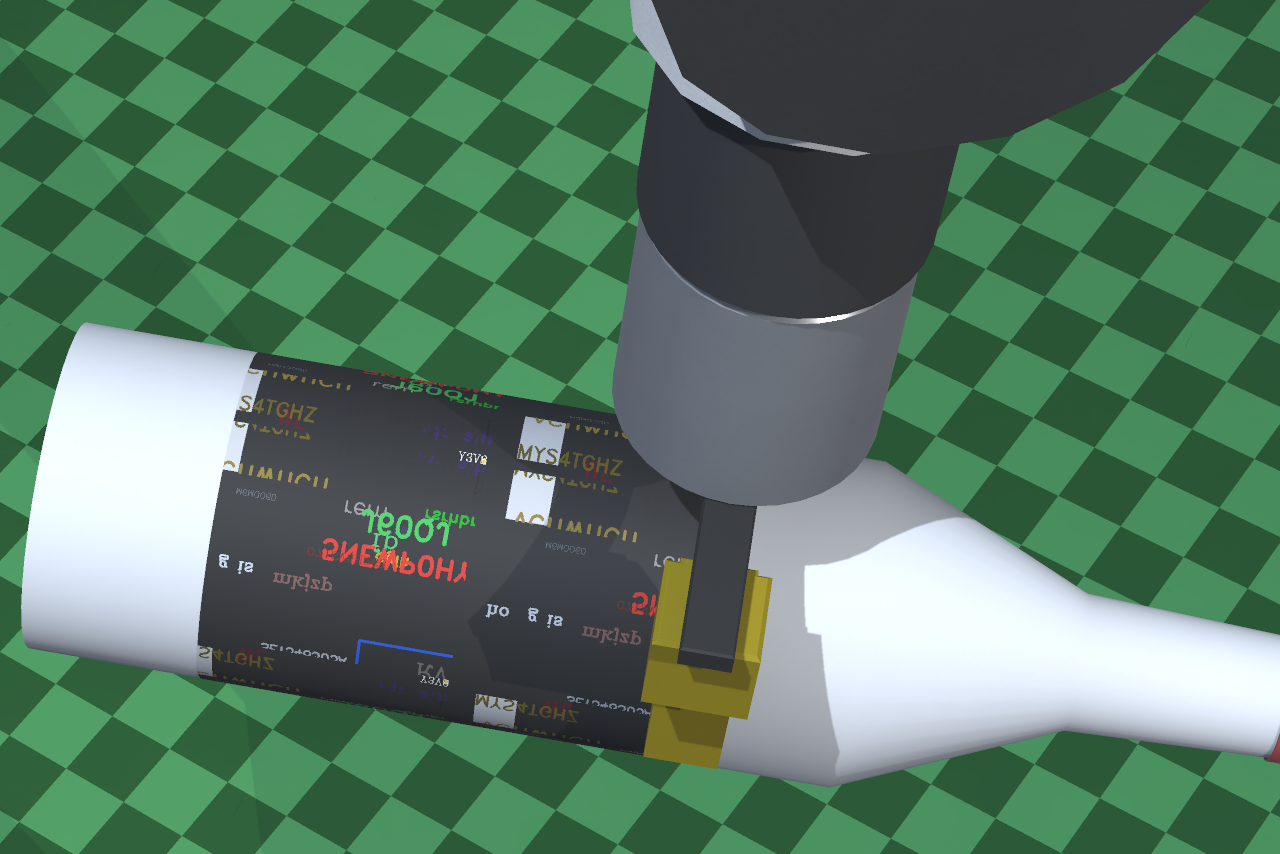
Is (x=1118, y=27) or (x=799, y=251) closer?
(x=1118, y=27)

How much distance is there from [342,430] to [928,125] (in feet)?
0.735

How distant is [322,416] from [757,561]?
0.335ft

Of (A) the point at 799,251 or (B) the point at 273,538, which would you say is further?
(B) the point at 273,538

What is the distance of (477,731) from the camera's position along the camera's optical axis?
2345mm

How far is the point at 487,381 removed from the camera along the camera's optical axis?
2.504 m

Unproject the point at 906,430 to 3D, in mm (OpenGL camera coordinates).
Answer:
(163, -2, -2462)

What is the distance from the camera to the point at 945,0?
68.9 cm

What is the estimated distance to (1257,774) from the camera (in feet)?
7.539

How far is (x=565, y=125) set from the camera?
2630 mm

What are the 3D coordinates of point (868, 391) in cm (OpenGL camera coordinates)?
(4.7, 0.7, -83.3)

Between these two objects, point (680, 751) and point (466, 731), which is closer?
point (680, 751)

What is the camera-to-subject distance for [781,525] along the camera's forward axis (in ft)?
2.934

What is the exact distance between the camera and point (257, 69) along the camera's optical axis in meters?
2.676

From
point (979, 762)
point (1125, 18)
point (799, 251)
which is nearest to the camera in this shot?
point (1125, 18)

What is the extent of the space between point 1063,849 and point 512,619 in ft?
4.671

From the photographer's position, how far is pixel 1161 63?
2.635m

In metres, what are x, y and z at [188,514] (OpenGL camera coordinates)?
(-0.099, -0.019, -0.888)

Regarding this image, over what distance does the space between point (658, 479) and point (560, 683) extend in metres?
0.050

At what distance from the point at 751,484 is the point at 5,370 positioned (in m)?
1.740

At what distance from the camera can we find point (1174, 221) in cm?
255.2

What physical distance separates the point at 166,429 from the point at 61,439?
0.023 metres

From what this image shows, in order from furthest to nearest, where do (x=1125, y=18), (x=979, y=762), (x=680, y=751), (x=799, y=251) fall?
(x=979, y=762) > (x=680, y=751) > (x=799, y=251) > (x=1125, y=18)
